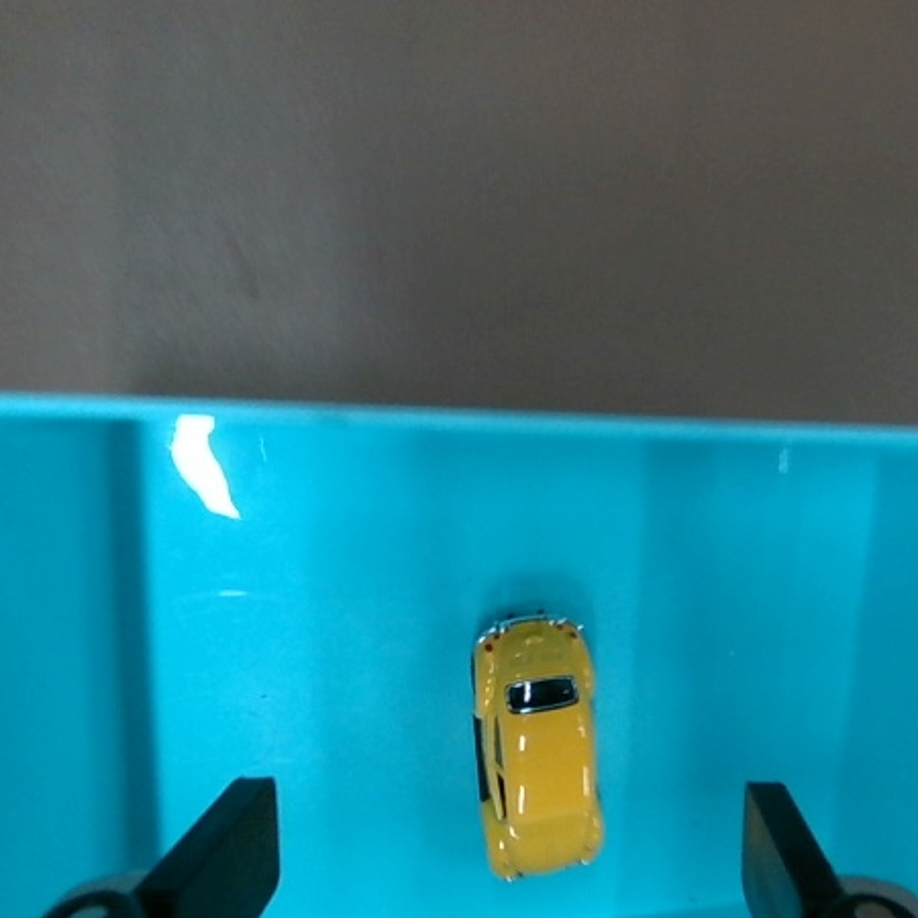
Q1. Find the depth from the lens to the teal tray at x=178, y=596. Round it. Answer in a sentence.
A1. As far as I can tell, the teal tray is 27cm from the camera.

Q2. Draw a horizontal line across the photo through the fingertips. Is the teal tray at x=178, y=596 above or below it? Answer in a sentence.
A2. In the photo, the teal tray at x=178, y=596 is above the fingertips.

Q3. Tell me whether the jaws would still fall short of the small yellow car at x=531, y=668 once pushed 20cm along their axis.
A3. No.

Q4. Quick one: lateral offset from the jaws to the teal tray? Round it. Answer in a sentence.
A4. Relative to the jaws, the side-to-side position of the teal tray is 12cm left.

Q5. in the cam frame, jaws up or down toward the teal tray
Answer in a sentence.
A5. For the fingers to point right at the teal tray, the wrist-cam view says move up.

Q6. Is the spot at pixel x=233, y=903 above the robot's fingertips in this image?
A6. No.

